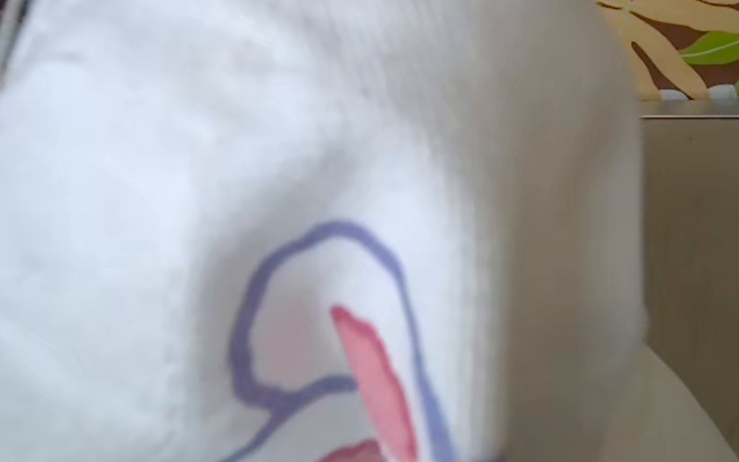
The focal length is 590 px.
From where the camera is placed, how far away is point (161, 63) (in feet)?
0.208

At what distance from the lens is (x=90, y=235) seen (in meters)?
0.069

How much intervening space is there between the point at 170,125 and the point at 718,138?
53.7 centimetres

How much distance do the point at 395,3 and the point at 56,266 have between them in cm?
4.7

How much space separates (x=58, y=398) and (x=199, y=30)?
0.044 m

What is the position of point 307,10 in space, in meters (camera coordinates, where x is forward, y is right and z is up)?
(0.059, -0.006, 0.021)

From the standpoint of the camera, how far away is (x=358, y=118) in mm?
59

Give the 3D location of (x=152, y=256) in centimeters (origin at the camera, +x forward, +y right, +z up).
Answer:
(6.7, -2.3, -0.2)

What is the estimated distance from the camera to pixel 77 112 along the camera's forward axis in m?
0.067

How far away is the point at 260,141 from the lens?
61mm

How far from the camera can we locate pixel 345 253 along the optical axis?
6.5 cm

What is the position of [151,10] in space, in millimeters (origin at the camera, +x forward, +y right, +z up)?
(64, -23, 22)

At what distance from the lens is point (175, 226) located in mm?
65

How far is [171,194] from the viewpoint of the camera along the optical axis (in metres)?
0.064

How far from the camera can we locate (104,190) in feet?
0.221
